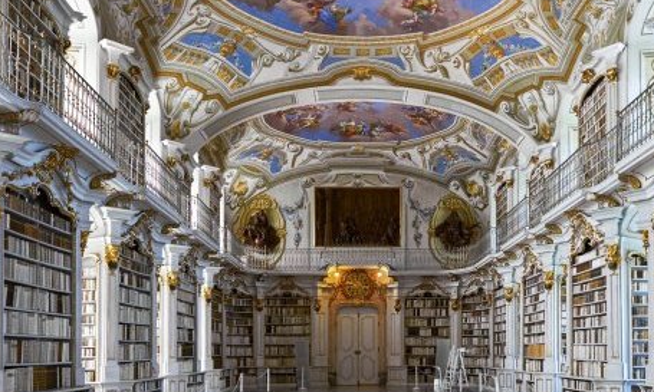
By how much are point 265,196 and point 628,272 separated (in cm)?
1913

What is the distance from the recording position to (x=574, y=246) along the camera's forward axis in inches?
824

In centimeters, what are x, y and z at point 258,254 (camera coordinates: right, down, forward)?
(-212, 181, 3531)

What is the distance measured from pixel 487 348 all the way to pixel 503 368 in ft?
9.75

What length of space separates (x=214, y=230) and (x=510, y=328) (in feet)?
25.8

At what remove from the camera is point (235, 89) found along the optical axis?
80.3ft

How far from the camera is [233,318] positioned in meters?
33.2

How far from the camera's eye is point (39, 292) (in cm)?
1434

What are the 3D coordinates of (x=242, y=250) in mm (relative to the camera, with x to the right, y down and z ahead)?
(-2556, 1647, 34600)

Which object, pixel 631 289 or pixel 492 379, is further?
pixel 492 379

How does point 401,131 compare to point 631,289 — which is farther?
point 401,131

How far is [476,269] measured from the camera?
32726 millimetres

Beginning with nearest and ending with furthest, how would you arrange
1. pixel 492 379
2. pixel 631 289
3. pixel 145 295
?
pixel 631 289, pixel 145 295, pixel 492 379

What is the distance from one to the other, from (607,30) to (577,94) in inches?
121

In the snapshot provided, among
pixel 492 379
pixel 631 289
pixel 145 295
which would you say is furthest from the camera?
pixel 492 379

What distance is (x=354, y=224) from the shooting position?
35624 millimetres

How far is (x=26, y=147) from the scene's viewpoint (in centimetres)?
1335

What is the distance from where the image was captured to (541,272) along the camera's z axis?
24.4m

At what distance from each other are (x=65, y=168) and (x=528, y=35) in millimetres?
10370

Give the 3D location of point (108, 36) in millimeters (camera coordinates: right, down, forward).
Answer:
(-3470, -2536, 18253)

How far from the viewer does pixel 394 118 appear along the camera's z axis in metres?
30.0

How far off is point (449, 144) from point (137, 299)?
13583 mm

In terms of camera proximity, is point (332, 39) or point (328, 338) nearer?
point (332, 39)
